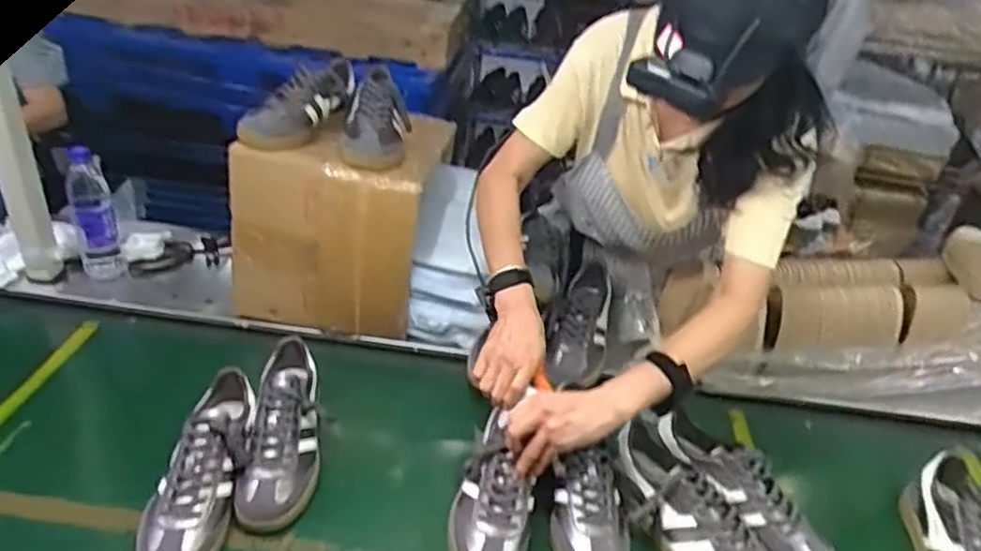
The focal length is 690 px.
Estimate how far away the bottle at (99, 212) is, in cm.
109.8
